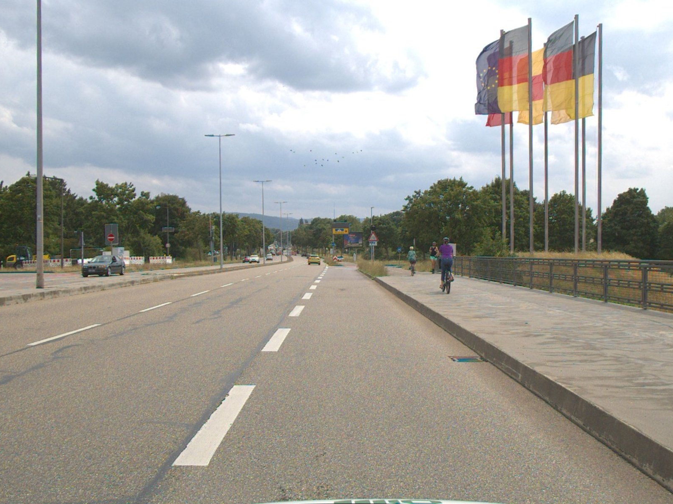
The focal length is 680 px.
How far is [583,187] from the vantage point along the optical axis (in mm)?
60707

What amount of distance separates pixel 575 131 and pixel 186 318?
47.0 m

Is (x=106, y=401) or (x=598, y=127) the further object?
(x=598, y=127)

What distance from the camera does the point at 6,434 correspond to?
5.84m

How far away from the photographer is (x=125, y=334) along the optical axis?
40.3 feet

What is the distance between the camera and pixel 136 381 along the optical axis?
809cm

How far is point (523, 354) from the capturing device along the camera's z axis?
8.98 meters

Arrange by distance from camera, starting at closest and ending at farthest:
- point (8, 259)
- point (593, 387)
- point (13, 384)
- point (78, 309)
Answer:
point (593, 387) < point (13, 384) < point (78, 309) < point (8, 259)

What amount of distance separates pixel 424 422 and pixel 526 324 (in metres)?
6.74

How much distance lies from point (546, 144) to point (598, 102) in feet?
22.5

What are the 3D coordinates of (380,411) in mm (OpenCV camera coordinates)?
(437, 1505, 6697)

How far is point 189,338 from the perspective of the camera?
12.0m

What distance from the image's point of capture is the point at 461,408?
687 centimetres

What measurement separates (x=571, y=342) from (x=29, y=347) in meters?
8.23

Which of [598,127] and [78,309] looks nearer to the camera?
[78,309]

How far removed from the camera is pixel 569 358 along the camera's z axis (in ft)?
28.1

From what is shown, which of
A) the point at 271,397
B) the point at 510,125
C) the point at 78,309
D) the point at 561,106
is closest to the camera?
the point at 271,397

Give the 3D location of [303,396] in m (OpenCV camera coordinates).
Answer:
(-0.35, 1.50, 7.40)

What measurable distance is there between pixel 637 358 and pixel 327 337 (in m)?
5.60

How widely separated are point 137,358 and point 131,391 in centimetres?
226

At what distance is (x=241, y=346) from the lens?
36.4 ft

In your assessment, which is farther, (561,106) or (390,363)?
(561,106)

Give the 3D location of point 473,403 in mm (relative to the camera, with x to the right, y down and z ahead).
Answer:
(1443, 1518, 7103)
